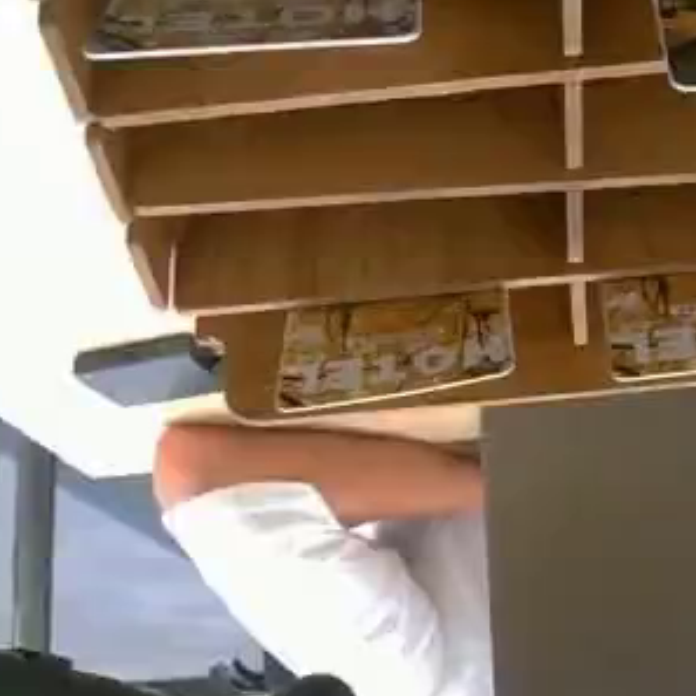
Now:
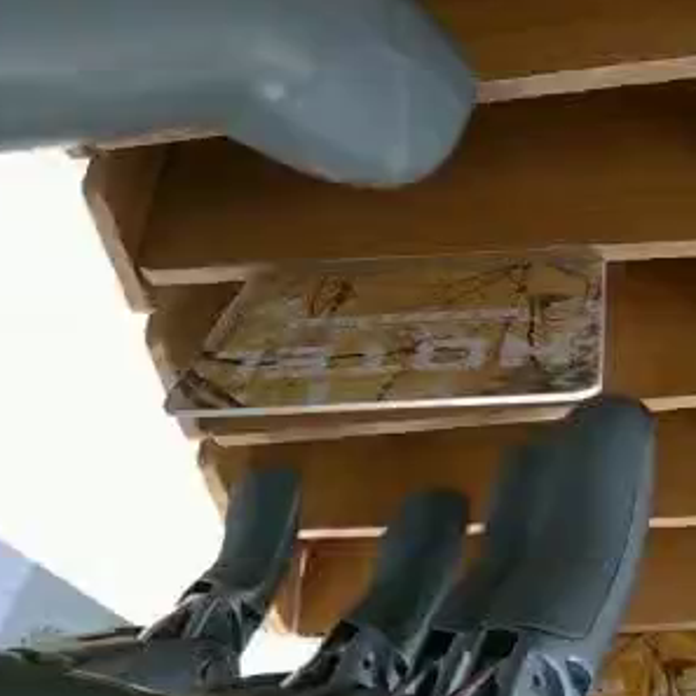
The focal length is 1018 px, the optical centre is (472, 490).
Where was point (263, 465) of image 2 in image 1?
[140, 152]
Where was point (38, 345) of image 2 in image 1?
out of view
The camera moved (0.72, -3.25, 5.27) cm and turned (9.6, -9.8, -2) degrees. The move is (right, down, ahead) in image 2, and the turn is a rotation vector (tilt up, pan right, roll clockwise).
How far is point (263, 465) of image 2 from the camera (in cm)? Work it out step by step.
Match in image 1: (140, 152)
Lens distortion: small
Without the rotation = (140, 152) rotated by (-9.6, 9.8, 2) degrees = (342, 335)
Parallax in y = 335 - 465 = -130 px
Pixels from centre = 335 - 490 = -155 px
Depth = (focal length * move down - pixels from centre * move ahead) / parallax = (1018 * (-3.25) - (-155) * 5.27) / (-130) = (-3308.5 - (-816.85)) / (-130) = -2491.65 / (-130) = 19.2 cm
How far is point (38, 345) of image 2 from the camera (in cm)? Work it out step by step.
Match in image 1: out of view, so can't triangulate
Depth by eye ≈ 32.6 cm
